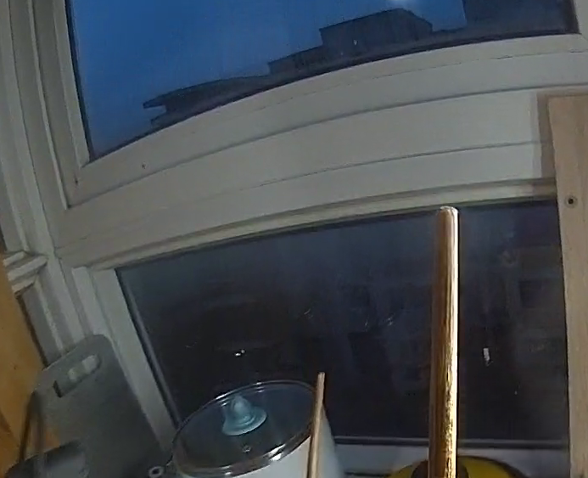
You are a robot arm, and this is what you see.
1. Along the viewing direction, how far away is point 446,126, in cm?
42.1 centimetres.
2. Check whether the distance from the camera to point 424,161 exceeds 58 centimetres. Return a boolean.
False
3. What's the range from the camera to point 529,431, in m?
0.511 metres.
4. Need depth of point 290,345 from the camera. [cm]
64.3 centimetres.
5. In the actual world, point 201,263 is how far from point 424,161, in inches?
13.5 inches.
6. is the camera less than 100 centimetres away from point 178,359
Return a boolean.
True
